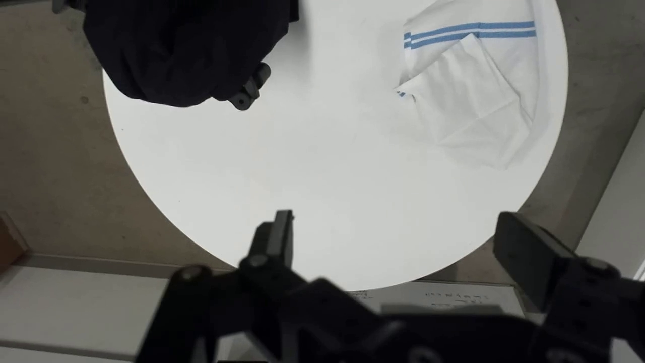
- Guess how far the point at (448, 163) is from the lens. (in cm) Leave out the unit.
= 71
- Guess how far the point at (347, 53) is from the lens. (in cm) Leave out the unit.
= 63
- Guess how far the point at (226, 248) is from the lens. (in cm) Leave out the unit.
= 89
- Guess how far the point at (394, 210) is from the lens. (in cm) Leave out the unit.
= 78
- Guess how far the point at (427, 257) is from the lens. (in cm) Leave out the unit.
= 83
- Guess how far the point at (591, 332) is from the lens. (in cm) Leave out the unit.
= 8
